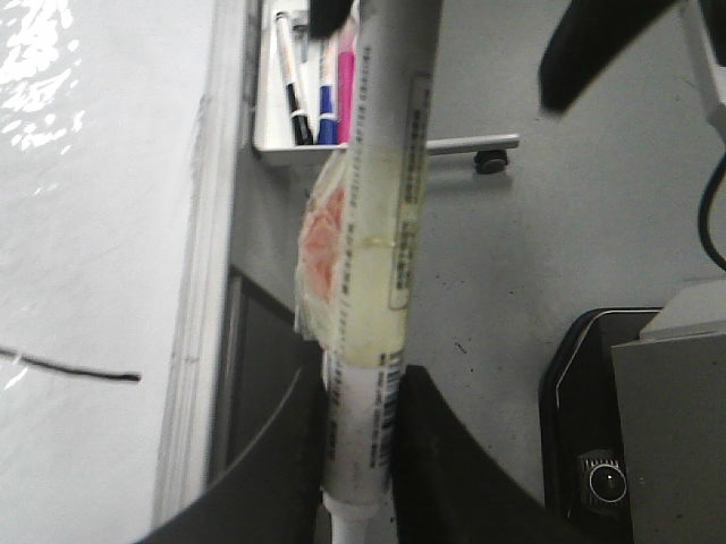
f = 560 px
I'd like to know which is nearer the camera: the marker at pixel (380, 227) or the spot at (195, 306).
(A) the spot at (195, 306)
(B) the marker at pixel (380, 227)
(B)
how far apart the spot at (148, 112) and the marker at pixel (380, 227)
(A) 15 inches
(B) 8 inches
(B)
Say whether the spot at (528, 375) is located less than 20 inches from the camera that shot this.
(A) Yes
(B) No
(B)
is the spot at (127, 113) behind the spot at (499, 247) depth-wise
(A) No
(B) Yes
(A)
what is distance of the spot at (148, 112) to the camera
(A) 3 inches
(B) 21 inches
(C) 10 inches
(D) 5 inches
(C)
So how far away from us is the spot at (530, 189) in this picture?
(A) 45 inches
(B) 160 inches
(C) 85 inches
(A)
